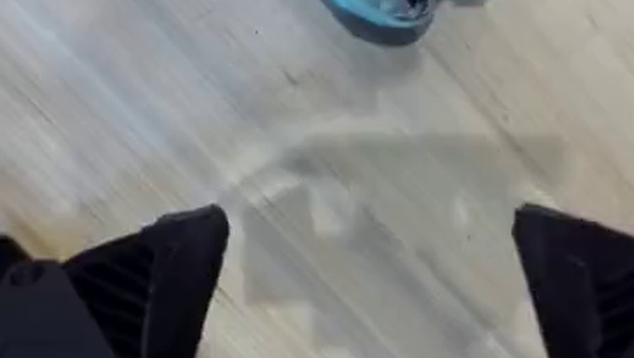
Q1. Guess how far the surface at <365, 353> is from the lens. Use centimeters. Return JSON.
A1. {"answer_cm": 41.5}

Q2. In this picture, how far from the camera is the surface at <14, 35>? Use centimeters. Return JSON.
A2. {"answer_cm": 39.9}

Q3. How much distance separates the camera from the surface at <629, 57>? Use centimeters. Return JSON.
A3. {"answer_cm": 38.7}

